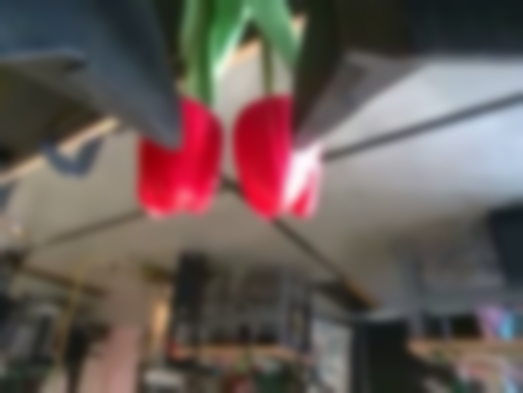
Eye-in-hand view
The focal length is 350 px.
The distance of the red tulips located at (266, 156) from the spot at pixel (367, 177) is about 2.21m.
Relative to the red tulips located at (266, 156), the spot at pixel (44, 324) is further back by 5.05m.
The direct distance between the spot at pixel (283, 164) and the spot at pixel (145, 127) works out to 0.06m.
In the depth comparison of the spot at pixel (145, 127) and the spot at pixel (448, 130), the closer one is the spot at pixel (145, 127).
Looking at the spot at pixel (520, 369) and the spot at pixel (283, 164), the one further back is the spot at pixel (520, 369).
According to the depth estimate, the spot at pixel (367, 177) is 2.24m from the camera.
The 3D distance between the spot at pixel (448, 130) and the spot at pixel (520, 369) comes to 2.02m.
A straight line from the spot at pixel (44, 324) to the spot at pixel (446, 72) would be 5.94m long.
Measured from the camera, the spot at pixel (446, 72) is 1.50m away.
